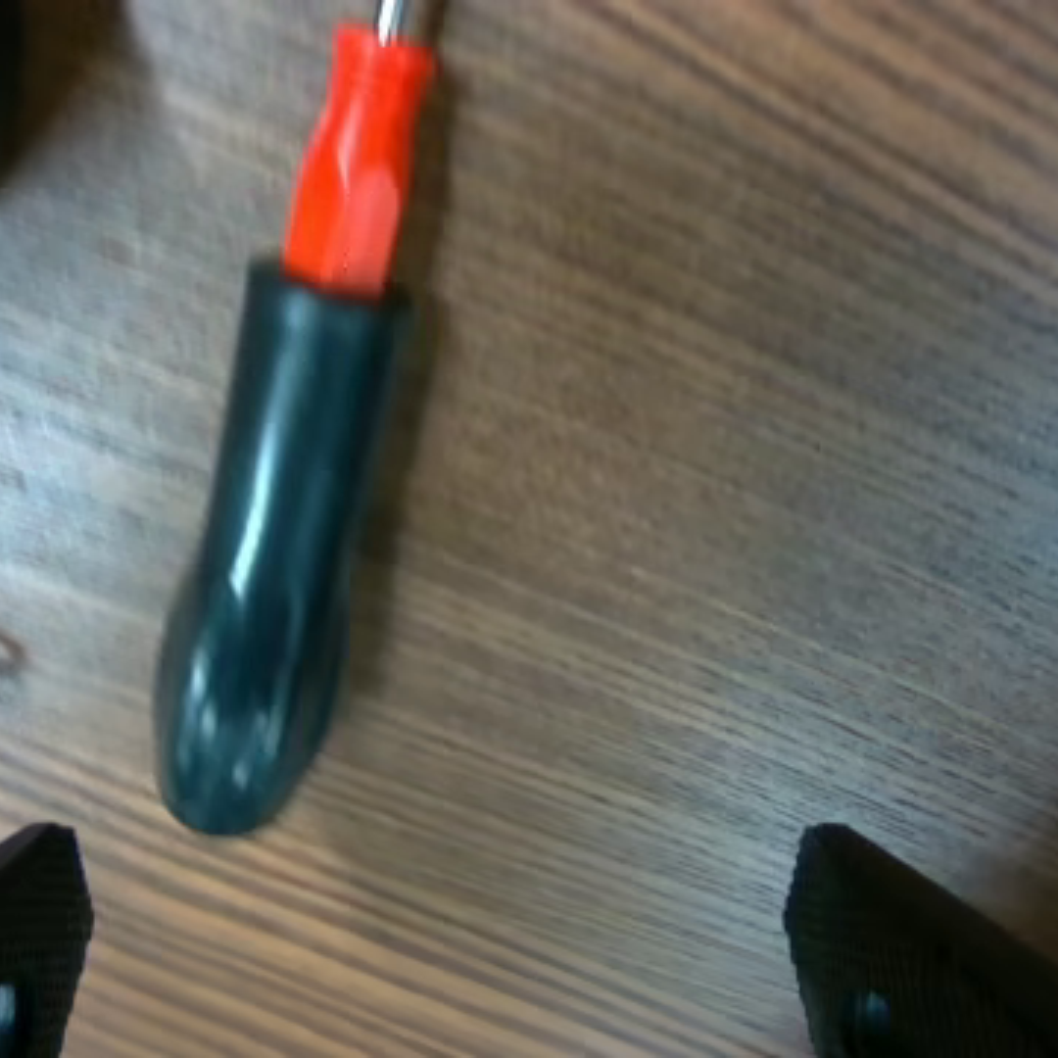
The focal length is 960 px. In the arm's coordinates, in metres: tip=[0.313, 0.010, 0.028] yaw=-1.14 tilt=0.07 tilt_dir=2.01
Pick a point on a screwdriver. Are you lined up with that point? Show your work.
Screwdriver: at (251, 659)
Spot straight below the gripper: (461, 646)
Error right in the image ~ -0.024 m
Error up in the image ~ 0.009 m
Image right, in the arm's axes = (cos(yaw), sin(yaw)) = (cos(-1.14), sin(-1.14)) = (0.418, -0.909)
Image up, in the arm's axes = (-sin(yaw), cos(yaw)) = (0.909, 0.418)
Move = error right * image right + error up * image up = -0.024 * (0.418, -0.909) + 0.009 * (0.909, 0.418) = (-0.002, 0.026) m
New position = tip + move = (0.313, 0.010) + (-0.002, 0.026) = (0.311, 0.036) m
Length of the move = sqrt((-0.002)**2 + 0.026**2) = 0.026 m
Lined up (within 0.02 m)? 0.026 >= 0.02, so no
